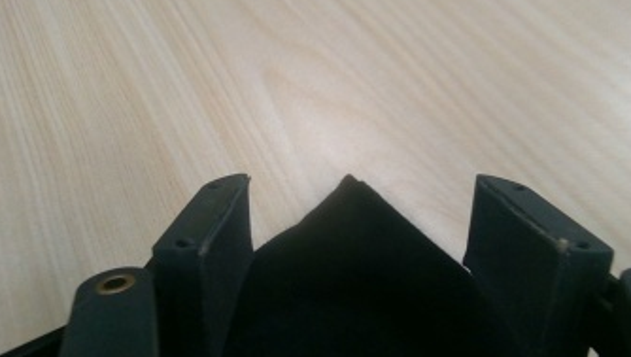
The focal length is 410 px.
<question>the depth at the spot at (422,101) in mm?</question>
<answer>173 mm</answer>
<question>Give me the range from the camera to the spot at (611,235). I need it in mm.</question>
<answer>143 mm</answer>
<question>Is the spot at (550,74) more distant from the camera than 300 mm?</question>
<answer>no</answer>
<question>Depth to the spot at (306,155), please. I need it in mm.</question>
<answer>165 mm</answer>
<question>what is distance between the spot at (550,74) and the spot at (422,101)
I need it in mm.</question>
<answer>58 mm</answer>
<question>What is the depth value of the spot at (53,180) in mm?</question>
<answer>168 mm</answer>
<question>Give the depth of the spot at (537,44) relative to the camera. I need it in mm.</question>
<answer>182 mm</answer>
